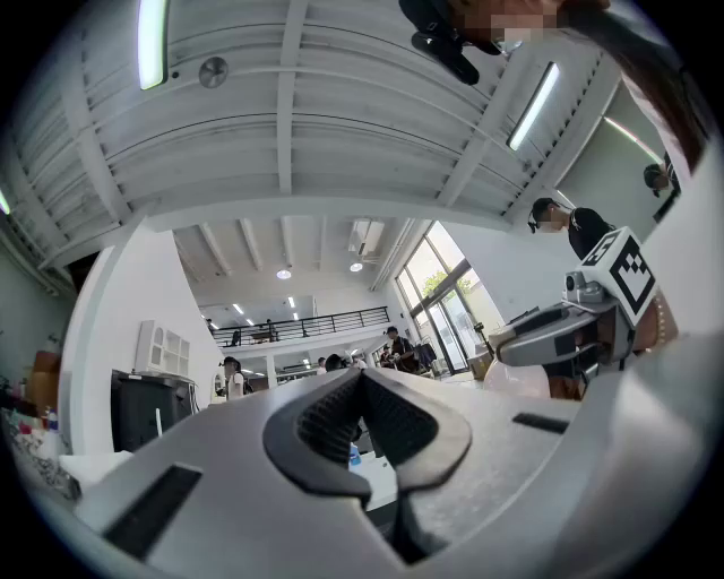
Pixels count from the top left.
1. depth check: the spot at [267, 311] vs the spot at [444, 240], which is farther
The spot at [267, 311]
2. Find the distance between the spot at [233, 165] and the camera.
Around 1.11 m
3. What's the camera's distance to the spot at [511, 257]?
Around 2.71 m
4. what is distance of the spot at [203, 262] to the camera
Around 5.30 m
